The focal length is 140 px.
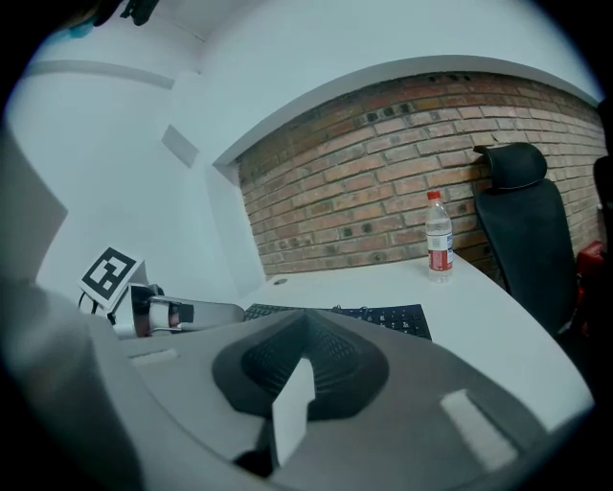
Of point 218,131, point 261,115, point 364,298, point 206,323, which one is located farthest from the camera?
point 218,131

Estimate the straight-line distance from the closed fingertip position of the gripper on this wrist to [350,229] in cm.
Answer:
53.5

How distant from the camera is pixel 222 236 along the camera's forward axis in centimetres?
69.4

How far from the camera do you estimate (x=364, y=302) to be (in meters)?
0.357

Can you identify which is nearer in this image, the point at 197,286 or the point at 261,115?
the point at 261,115

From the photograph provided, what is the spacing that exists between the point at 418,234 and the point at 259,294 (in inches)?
27.72

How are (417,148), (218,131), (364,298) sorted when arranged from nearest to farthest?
(364,298) → (417,148) → (218,131)

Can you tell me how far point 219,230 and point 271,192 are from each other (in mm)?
336

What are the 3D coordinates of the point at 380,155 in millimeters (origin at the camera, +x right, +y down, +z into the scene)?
(286, -340, 482)

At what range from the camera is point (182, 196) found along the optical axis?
2.036 feet

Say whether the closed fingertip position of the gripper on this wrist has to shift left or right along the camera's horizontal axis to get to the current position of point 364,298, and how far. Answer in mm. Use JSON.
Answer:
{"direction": "right", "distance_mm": 166}

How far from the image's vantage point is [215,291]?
2.092 ft

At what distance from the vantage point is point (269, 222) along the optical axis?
76.9 centimetres

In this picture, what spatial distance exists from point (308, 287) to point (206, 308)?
0.443 metres

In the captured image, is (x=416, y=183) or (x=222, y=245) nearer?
(x=416, y=183)

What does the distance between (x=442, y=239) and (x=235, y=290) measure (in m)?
0.872

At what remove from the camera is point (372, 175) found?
1.684 ft

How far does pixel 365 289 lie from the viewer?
1.389ft

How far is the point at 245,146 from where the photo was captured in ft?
2.077

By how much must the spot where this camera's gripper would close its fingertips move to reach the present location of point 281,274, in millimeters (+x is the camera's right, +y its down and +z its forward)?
(-141, 127, 689)

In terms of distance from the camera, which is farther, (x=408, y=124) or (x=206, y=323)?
(x=408, y=124)

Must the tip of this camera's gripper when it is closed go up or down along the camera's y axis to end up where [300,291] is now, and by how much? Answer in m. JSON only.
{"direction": "down", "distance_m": 0.133}

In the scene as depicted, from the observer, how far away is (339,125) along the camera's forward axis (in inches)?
20.23

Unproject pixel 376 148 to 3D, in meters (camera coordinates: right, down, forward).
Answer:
(0.274, -0.373, 0.479)

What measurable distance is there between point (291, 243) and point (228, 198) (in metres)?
0.450

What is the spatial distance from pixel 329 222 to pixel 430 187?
1.430 ft

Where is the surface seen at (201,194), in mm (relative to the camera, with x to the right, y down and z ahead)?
(-572, -263, 660)
